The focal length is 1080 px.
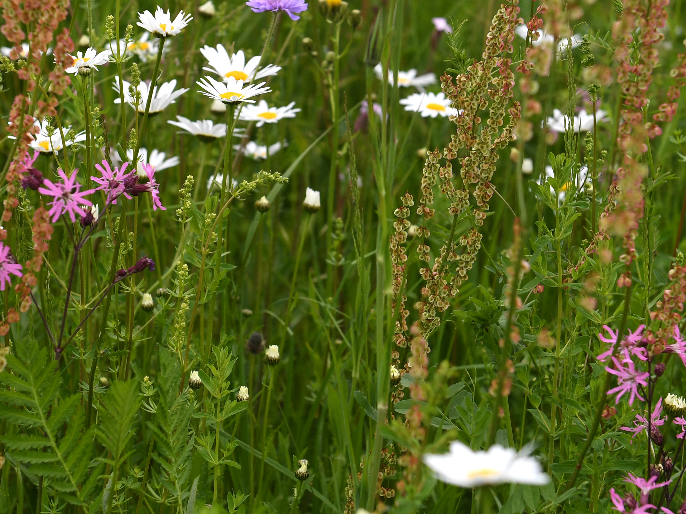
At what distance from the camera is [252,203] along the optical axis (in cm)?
257

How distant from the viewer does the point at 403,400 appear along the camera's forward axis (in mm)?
1753

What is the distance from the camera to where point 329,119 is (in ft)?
9.62

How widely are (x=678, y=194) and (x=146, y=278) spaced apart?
1474 millimetres

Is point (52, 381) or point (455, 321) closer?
point (52, 381)

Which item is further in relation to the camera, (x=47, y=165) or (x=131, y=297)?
(x=47, y=165)

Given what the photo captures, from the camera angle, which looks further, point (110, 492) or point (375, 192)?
point (375, 192)

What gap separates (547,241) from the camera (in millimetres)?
1843

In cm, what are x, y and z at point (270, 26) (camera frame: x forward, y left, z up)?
(233, 16, 51)

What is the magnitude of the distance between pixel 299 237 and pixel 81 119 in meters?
0.70

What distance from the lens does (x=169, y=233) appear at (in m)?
2.55

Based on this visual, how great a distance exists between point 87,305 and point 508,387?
80 centimetres

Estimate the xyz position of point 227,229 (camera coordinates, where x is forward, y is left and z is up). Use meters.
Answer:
(2.38, 0.25, 0.06)

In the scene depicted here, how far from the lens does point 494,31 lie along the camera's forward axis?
1.66m

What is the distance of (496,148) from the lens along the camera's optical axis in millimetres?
1741

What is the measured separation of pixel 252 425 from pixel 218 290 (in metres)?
0.28

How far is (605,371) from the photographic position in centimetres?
168

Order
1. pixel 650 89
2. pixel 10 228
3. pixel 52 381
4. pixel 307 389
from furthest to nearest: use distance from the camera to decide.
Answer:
pixel 650 89 → pixel 307 389 → pixel 10 228 → pixel 52 381

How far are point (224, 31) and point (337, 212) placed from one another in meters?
0.56

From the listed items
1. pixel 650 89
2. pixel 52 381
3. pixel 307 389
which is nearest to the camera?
pixel 52 381

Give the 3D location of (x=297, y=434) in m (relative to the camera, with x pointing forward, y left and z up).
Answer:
(2.21, 0.09, -0.36)

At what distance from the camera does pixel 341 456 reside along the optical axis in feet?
6.32

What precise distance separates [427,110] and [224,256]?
2.01 ft
